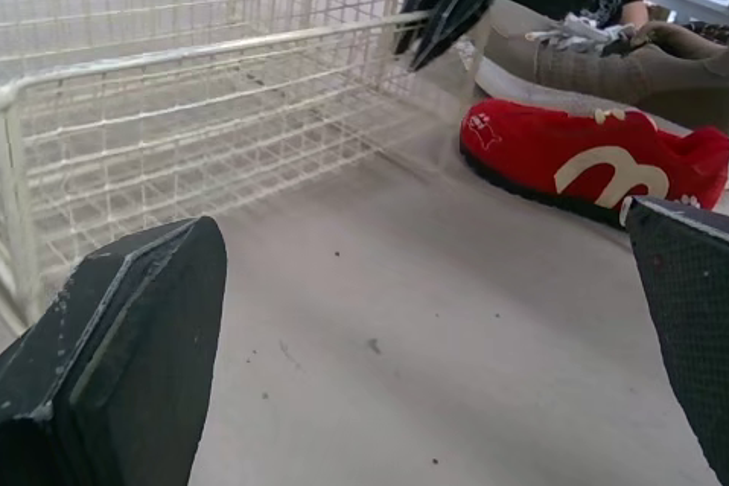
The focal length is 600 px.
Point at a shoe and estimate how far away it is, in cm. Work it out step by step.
Pixel: (580, 165)
Edge pixels: (589, 216), (599, 111)
Size in the image = √((599 - 589)² + (216 - 111)²) = 105 px
True size ≈ 6.2 cm
Distance = focal length × true size / size in the image = 600 × 6.2 / 105 = 35.4 cm
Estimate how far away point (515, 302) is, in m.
0.274
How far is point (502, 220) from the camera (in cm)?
33.0
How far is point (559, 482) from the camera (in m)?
0.199
